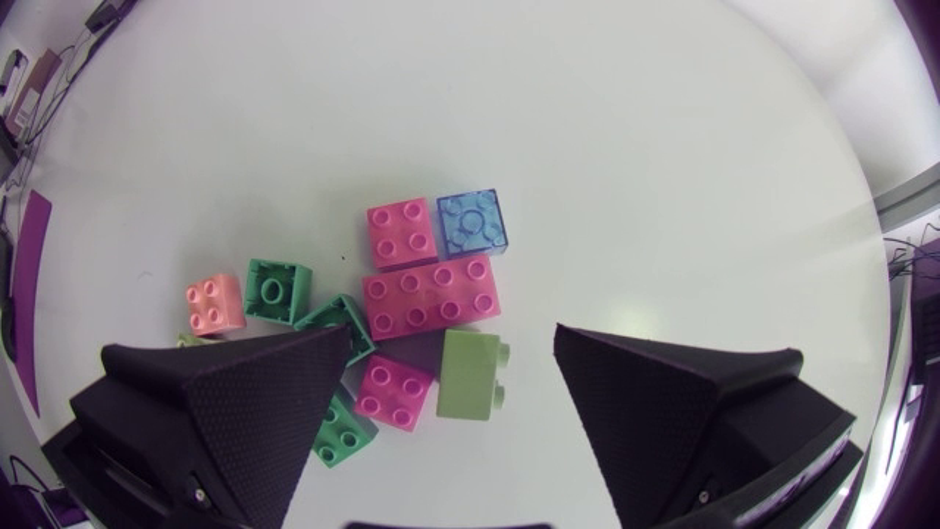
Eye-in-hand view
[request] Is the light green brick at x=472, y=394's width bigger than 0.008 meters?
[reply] yes
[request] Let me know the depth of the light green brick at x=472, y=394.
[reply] The light green brick at x=472, y=394 sits about 0.105 meters away.
